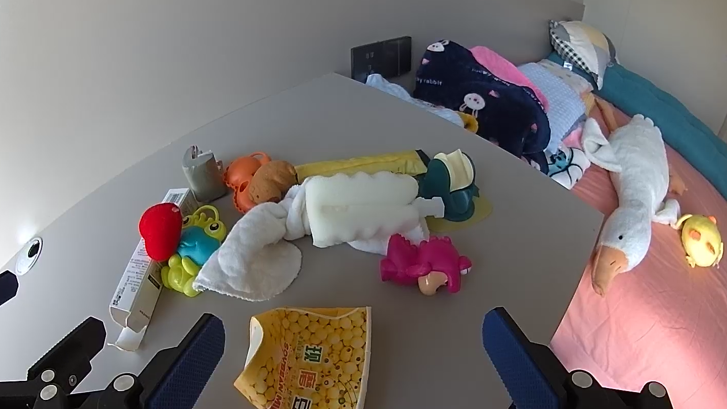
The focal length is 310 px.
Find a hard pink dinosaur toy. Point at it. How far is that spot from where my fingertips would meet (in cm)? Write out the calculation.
Where the fingertips would meet: at (355, 312), depth ≈ 12.9 cm
Hard pink dinosaur toy: at (434, 264), depth ≈ 21.3 cm
Forward = object depth - fingertip depth = 21.3 - 12.9 = 8.4 cm
Right of the fingertips ≈ 5.5 cm
Down from the fingertips ≈ -1.0 cm
Distance = √(forward² + right² + down²) = √(8.4² + 5.5² + (-1.0)²) = 10.1 cm
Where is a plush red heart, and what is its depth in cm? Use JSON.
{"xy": [161, 222], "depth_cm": 21.4}
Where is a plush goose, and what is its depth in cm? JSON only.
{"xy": [621, 234], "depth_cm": 52.3}
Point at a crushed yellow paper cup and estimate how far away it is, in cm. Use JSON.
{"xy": [303, 374], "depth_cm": 18.2}
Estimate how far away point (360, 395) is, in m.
0.167
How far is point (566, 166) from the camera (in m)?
0.679
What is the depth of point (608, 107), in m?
1.066
